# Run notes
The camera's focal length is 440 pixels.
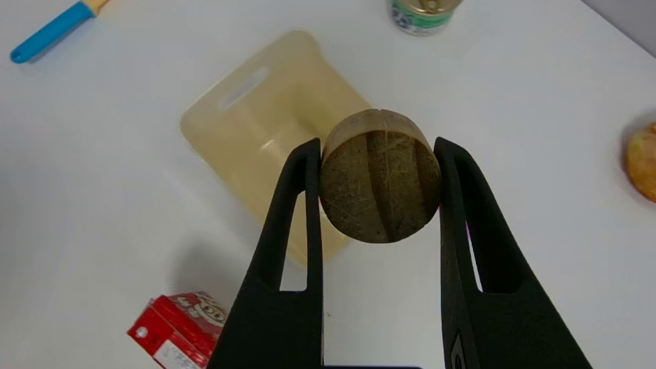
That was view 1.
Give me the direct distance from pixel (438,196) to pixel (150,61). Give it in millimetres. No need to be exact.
366 millimetres.
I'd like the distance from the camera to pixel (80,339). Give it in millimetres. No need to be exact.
333 millimetres.
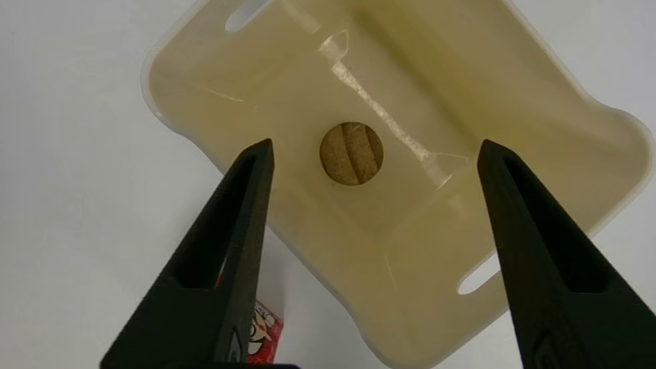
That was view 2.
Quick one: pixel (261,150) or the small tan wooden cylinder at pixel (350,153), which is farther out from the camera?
The small tan wooden cylinder at pixel (350,153).
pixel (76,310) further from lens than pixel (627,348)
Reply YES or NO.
YES.
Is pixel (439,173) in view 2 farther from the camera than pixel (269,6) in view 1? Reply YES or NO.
NO.
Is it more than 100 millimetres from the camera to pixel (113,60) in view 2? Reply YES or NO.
YES.
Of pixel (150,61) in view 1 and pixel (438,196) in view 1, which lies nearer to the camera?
Pixel (438,196) in view 1.
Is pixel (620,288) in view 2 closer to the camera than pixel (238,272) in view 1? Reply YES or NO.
YES.
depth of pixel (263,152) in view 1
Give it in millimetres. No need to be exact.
370 millimetres.
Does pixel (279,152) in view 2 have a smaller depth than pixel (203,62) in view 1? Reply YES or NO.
YES.
